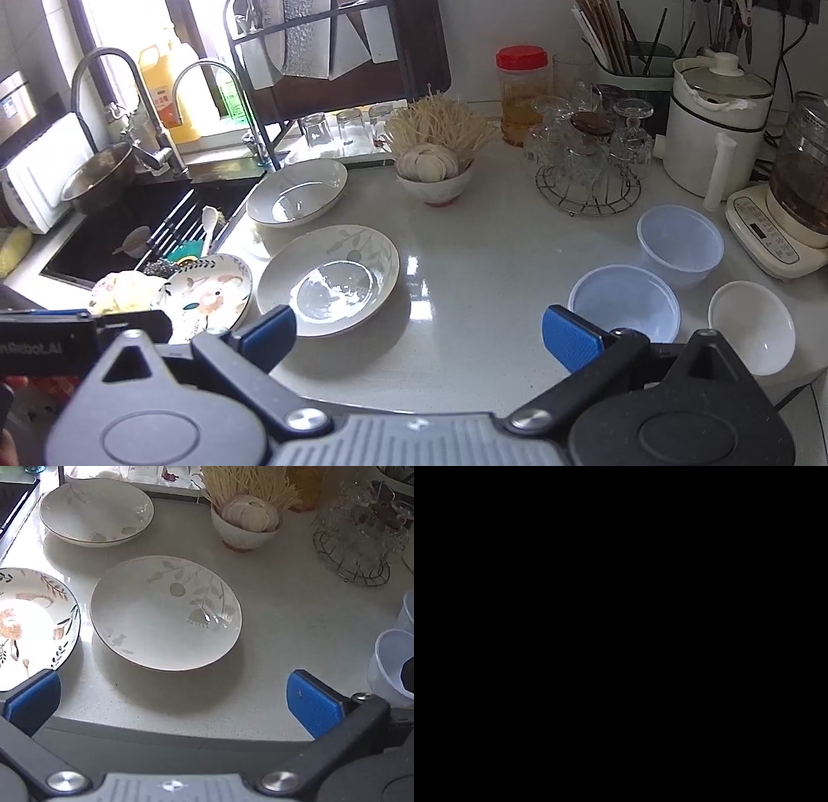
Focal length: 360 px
Next, the distance between the white leaf-print plate at pixel x=166, y=612 and the flower-patterned plate at pixel x=7, y=627.
a. 20.7 cm
b. 10.9 cm

a

Next, the distance between point x=295, y=543 and point x=2, y=582.
a. 106.5 cm
b. 72.8 cm
c. 49.8 cm

c

Next, the distance between point x=161, y=659 and point x=6, y=528.
a. 3.8 cm
b. 37.3 cm
c. 17.4 cm
d. 8.1 cm

b

Next, the distance between point x=347, y=712 and point x=217, y=712.
a. 51.8 cm
b. 31.1 cm

b

Tell me how much more distant point x=161, y=659 is than point x=347, y=712.
a. 31.9 cm
b. 68.0 cm

a

Tell me the distance from the camera to the flower-patterned plate at pixel x=7, y=627.
a. 183.6 cm
b. 392.1 cm
c. 40.3 cm
d. 86.0 cm

c

camera-to-point x=295, y=543 minus camera-to-point x=2, y=582?
a. 21.6 cm
b. 15.0 cm

a

